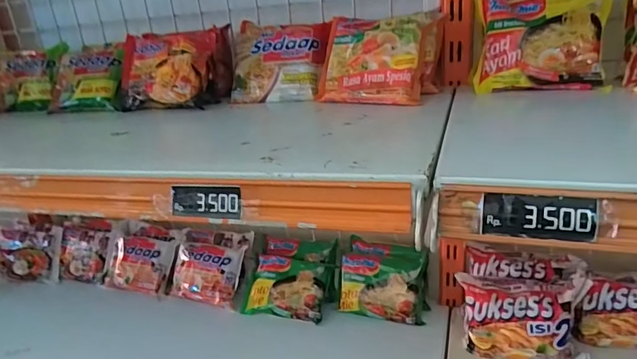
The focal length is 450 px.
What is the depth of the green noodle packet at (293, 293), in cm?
76.3
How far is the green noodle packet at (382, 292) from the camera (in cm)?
72.2
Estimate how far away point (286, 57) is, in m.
0.63
